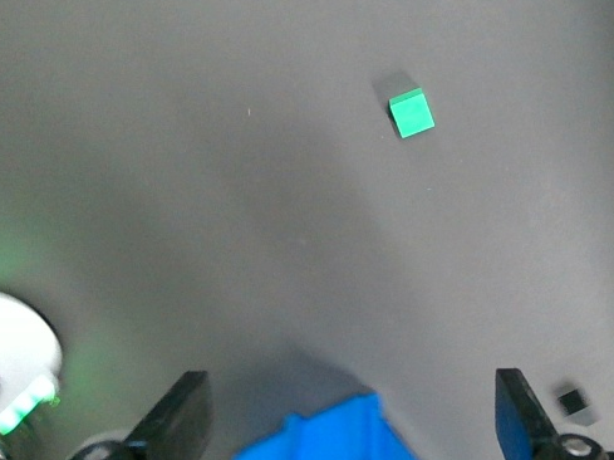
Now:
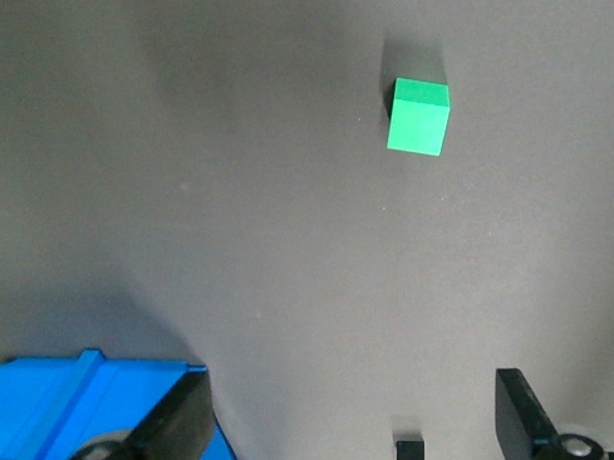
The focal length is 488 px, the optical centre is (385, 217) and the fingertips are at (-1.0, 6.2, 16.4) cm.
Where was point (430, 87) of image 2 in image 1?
[410, 93]
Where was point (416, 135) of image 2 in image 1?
[415, 121]
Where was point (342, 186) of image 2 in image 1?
[392, 185]
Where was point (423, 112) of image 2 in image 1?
[411, 104]
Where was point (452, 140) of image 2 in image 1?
[440, 117]
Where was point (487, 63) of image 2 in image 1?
[435, 63]
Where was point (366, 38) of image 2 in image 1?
[360, 88]
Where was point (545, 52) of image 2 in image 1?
[464, 38]
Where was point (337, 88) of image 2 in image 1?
[359, 123]
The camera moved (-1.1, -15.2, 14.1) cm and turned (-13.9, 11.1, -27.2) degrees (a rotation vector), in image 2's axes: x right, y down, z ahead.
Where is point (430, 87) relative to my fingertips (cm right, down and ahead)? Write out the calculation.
Match in image 1: (410, 93)
Lens distortion: small
With the camera's turn undone = (410, 93) rotated by (13.9, -11.1, 27.2) degrees = (405, -34)
Shift in y = -34 − 87 = -121 px
Pixels from centre = -34 − 217 = -251 px
Depth = (focal length × move down − pixels from centre × move ahead) ÷ shift = (488 × (-15.2) − (-251) × 14.1) ÷ (-121) = (-7417.6 − (-3539.1)) ÷ (-121) = -3878.5 ÷ (-121) = 32.1 cm
Right of the camera = (x − centre x) × depth ÷ focal length = (430 − 385) × 32.1 ÷ 488 = 3.0 cm
Down from the camera = (y − centre y) × depth ÷ focal length = (87 − 217) × 32.1 ÷ 488 = -8.6 cm
Offset = (right, down, depth) − fingertips = (3.0, -8.6, 32.1) − (-1.0, 6.2, 16.4) = (4.0, -14.8, 15.7) cm
If I closed now, would that point be between the fingertips? no
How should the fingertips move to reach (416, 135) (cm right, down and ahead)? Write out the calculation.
Match in image 1: (415, 121)
Lens distortion: small
With the camera's turn undone = (415, 121) rotated by (13.9, -11.1, 27.2) degrees = (395, -2)
Shift in y = -2 − 135 = -137 px
Pixels from centre = -2 − 217 = -219 px
Depth = (focal length × move down − pixels from centre × move ahead) ÷ shift = (488 × (-15.2) − (-219) × 14.1) ÷ (-137) = (-7417.6 − (-3087.9)) ÷ (-137) = -4329.7 ÷ (-137) = 31.6 cm
Right of the camera = (x − centre x) × depth ÷ focal length = (416 − 385) × 31.6 ÷ 488 = 2.0 cm
Down from the camera = (y − centre y) × depth ÷ focal length = (135 − 217) × 31.6 ÷ 488 = -5.3 cm
Offset = (right, down, depth) − fingertips = (2.0, -5.3, 31.6) − (-1.0, 6.2, 16.4) = (3.0, -11.5, 15.2) cm
If I closed now, would that point be between the fingertips? no
